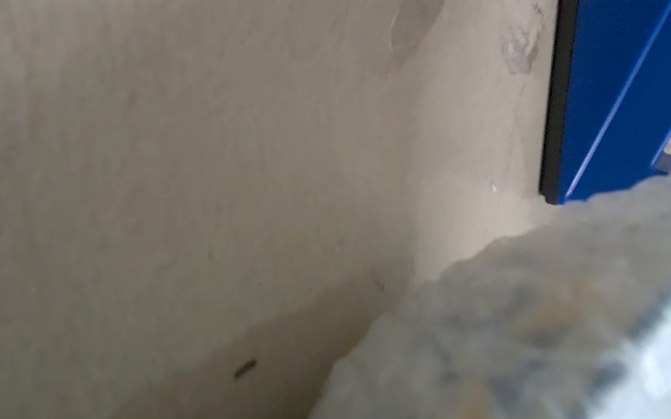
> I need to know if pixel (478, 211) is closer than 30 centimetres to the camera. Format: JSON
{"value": true}
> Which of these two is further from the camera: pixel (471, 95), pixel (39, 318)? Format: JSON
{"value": "pixel (471, 95)"}
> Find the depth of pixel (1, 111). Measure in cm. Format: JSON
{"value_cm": 4.7}
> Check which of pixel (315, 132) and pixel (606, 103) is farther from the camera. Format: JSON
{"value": "pixel (606, 103)"}
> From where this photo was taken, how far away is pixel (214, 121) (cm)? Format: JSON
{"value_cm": 6.6}
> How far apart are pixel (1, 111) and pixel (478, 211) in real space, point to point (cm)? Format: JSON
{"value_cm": 13.5}
